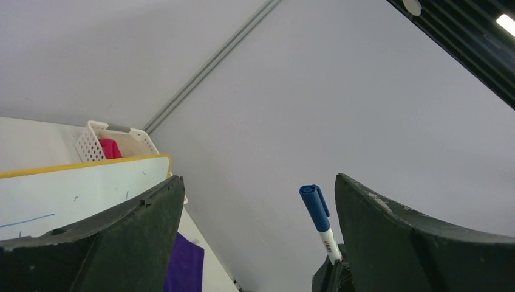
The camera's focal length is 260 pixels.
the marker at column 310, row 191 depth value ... 17.9 centimetres
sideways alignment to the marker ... 3.5 centimetres right
